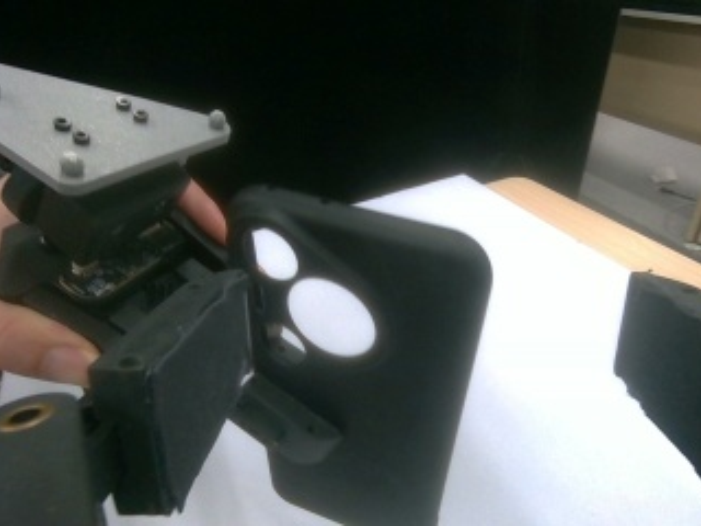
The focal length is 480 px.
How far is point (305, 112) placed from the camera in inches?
44.36

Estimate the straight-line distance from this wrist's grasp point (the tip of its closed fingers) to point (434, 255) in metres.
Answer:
0.009

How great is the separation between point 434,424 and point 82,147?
132 millimetres

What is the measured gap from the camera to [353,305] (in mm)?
132

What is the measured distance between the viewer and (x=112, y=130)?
5.90 inches

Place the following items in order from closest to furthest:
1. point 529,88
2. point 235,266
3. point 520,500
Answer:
point 235,266
point 520,500
point 529,88

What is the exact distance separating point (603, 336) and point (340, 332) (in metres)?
0.287

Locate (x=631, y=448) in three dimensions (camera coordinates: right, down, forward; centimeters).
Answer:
(16.8, 11.0, 26.9)

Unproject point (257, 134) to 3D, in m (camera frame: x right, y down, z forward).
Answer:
(-0.203, -0.283, 1.071)

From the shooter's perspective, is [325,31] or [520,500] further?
[325,31]

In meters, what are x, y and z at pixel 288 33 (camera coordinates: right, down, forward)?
(-0.131, -0.488, 1.027)

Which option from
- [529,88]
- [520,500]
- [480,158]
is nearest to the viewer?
[520,500]

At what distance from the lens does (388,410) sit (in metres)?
0.152

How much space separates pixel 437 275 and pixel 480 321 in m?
0.019

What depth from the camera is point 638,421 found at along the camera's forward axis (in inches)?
11.14

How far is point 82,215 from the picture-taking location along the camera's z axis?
151mm

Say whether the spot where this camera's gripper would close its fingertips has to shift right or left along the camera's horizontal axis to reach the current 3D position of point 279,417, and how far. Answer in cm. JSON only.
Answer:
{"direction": "left", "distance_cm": 4.2}

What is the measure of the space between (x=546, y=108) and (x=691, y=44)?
48.3 centimetres

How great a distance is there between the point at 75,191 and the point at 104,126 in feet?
0.089

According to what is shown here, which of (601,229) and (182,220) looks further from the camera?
(601,229)

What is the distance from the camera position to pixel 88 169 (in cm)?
13.7

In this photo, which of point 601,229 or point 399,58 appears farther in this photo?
point 399,58

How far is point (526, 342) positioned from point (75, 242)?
29.9 cm

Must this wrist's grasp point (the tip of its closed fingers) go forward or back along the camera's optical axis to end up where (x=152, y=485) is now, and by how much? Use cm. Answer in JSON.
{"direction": "back", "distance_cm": 4.5}

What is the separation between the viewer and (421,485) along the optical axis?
169 mm

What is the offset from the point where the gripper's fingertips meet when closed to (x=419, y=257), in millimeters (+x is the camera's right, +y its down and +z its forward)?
(-1, -8, 5)

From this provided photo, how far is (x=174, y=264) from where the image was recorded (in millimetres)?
194
